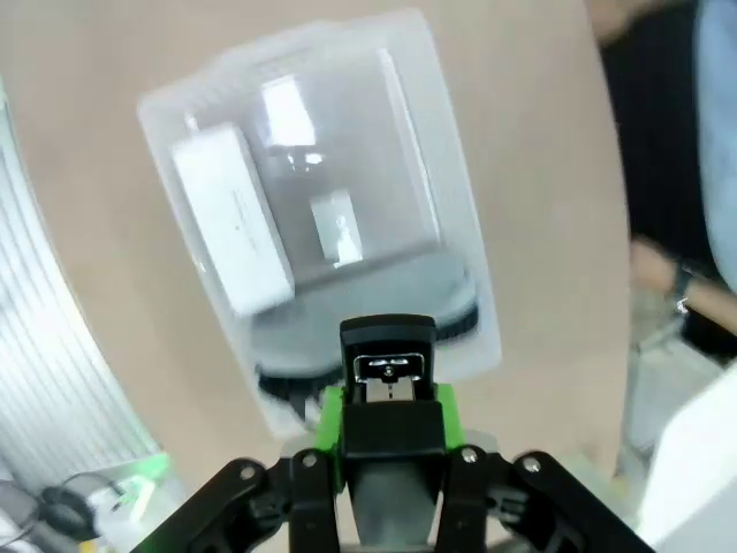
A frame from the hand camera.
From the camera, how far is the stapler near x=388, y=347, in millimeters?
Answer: Roughly 140 millimeters.
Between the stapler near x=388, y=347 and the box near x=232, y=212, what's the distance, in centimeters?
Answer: I get 18.7 centimeters.
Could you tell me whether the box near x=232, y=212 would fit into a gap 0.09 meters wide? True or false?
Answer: True.
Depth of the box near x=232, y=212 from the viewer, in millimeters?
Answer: About 278 millimeters.
